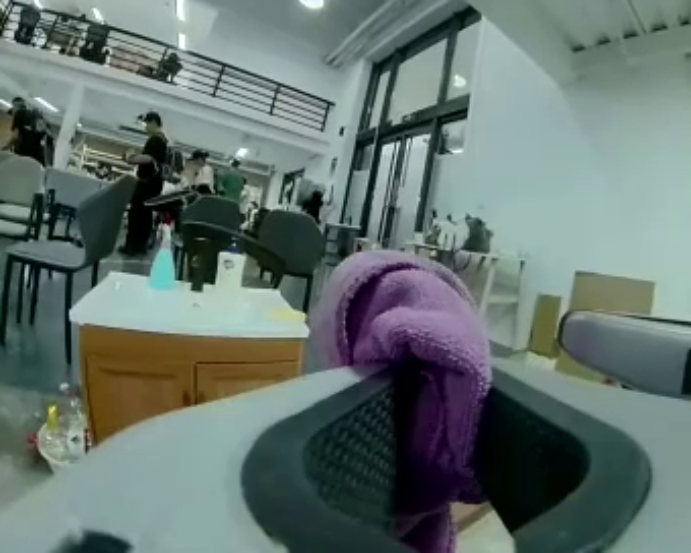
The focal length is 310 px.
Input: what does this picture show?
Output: A wrist-level view of a purple cloth held up close in a large white-walled room, with a sink-style cabinet, chairs and people in the background.
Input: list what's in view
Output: A purple cloth, a white-topped wooden cabinet with bottles on it, chairs, several people, a railed balcony and tall dark-framed windows.
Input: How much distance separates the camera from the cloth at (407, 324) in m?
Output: about 0.09 meters
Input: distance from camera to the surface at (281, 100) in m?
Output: about 6.02 meters
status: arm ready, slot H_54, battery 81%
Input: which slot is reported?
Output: H_54
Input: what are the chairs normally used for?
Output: Sitting on
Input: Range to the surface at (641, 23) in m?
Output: about 1.04 meters
